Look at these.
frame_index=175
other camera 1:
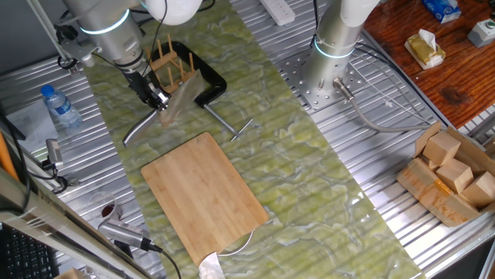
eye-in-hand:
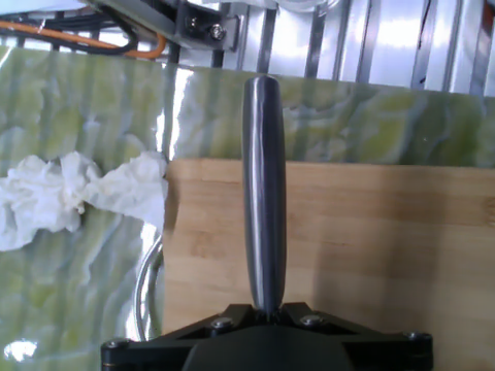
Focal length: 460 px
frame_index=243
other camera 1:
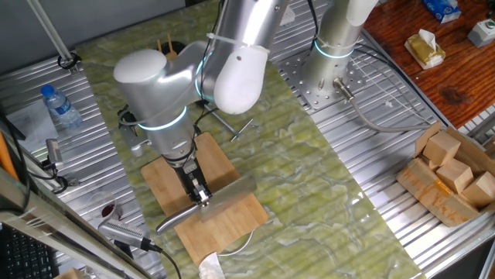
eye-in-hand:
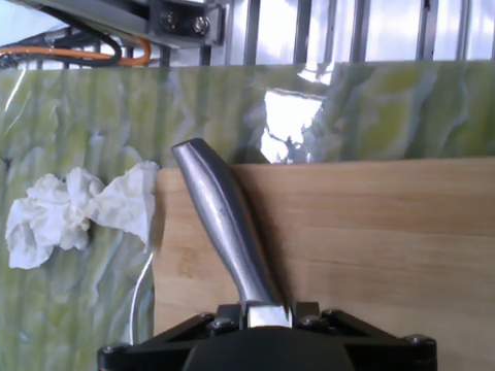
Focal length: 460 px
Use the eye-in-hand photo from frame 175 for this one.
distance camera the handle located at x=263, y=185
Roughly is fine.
approximately 6 inches
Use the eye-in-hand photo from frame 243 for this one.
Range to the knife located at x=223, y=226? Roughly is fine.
approximately 11 inches
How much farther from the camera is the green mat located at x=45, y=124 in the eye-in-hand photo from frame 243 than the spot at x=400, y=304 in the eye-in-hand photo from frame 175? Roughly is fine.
5 inches
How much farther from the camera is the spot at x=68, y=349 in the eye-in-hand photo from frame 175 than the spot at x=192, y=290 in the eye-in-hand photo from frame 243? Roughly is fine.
4 inches
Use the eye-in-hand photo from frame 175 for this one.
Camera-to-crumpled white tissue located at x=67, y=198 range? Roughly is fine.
approximately 16 inches
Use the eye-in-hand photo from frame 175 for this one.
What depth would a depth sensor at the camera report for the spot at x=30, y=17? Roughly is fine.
approximately 17 inches
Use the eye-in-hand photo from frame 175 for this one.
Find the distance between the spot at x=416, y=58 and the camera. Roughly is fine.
approximately 13 inches
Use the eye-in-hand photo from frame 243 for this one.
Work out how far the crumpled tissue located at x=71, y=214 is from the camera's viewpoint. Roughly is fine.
approximately 16 inches
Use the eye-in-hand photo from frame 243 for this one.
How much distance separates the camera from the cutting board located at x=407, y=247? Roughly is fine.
approximately 10 inches
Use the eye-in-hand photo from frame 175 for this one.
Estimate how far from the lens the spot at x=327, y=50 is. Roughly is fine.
approximately 14 inches
